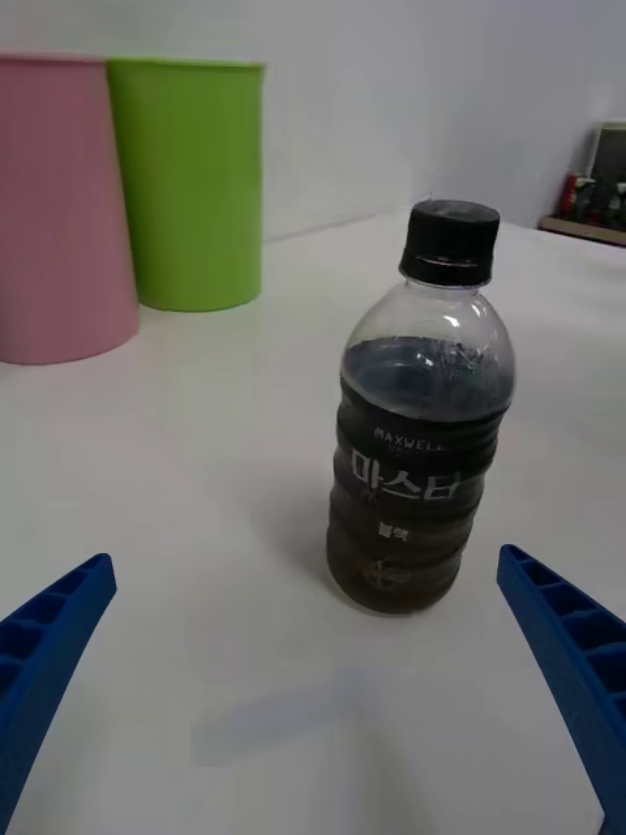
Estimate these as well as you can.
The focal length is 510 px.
Grasp planning: width of the pet bottle at 420,444?

2.5 inches

Camera distance of the pet bottle at 420,444?

7.4 inches

